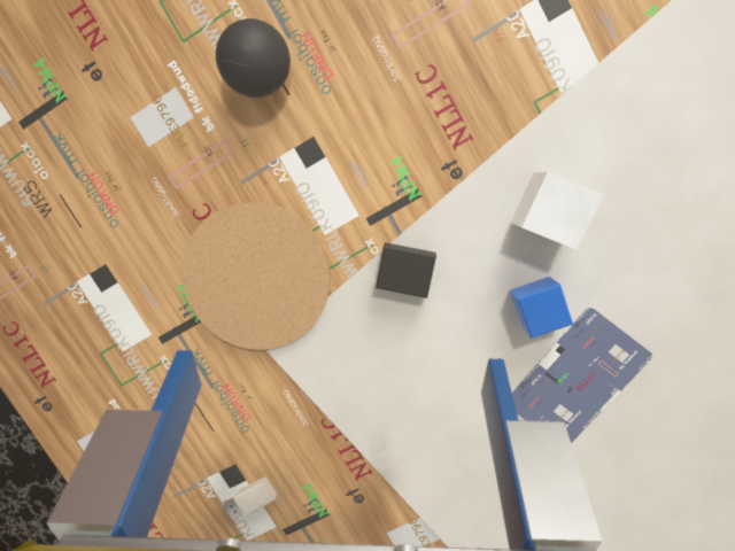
Operator: From where this photo was taken, how far away is the coaster at pixel <256, 276>? Measure in millimetres. No need to be exact. Say it as you would aloud.
Robot: Three hundred thirty-six millimetres.
Operator: distance from the cube at pixel <541, 307> to the coaster at pixel <256, 276>? Measure in millimetres. No need to be exact. Say it as you would aloud.
Robot: One hundred eighty-one millimetres.
Operator: distance from camera to the card at pixel <580, 374>? Measure in millimetres. No need to be exact. Say it as you would aloud.
Robot: Three hundred thirty-four millimetres.
Operator: How far from the camera would you say the block at pixel <405, 270> is? Measure in millimetres. No need to be exact. Say it as you would aloud.
Robot: Three hundred fifteen millimetres.
Operator: How far apart are the ball at pixel <253, 57> and the block at pixel <405, 270> in real space, point to point? Measure in millimetres. No need to be exact. Say it as you would aloud.
Robot: One hundred forty-nine millimetres.
Operator: What depth does the camera see the point at <57, 349> at? Measure in millimetres. No need to be exact. Say it as you would aloud.
Robot: Three hundred sixty-six millimetres.
